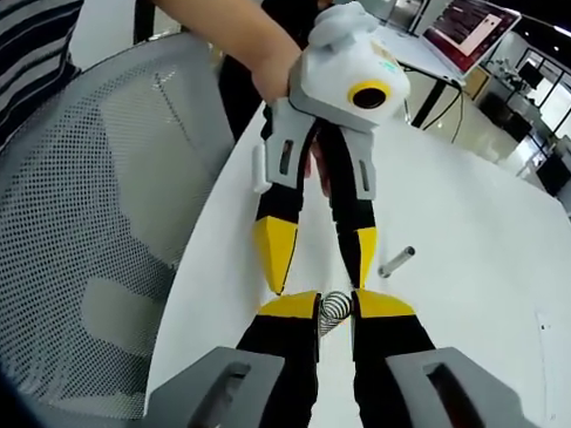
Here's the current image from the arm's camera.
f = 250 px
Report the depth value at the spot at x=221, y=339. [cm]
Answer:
20.2cm.
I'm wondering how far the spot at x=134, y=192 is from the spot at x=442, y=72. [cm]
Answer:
62.4cm.
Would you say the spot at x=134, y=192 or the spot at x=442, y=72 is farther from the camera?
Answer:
The spot at x=442, y=72.
